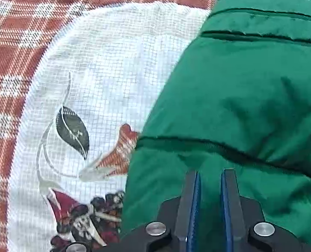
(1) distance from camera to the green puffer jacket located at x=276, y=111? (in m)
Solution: The green puffer jacket located at x=276, y=111 sits about 0.159 m away.
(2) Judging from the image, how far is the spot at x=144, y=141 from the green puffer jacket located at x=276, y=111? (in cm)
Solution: Around 8.9 cm, point to point.
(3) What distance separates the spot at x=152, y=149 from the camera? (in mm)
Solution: Maybe 162 mm.
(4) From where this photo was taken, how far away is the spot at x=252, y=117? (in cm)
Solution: 15.7 cm, roughly.
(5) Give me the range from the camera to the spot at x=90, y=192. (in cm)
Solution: About 19.7 cm from the camera.
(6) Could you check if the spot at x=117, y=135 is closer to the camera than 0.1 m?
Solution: no
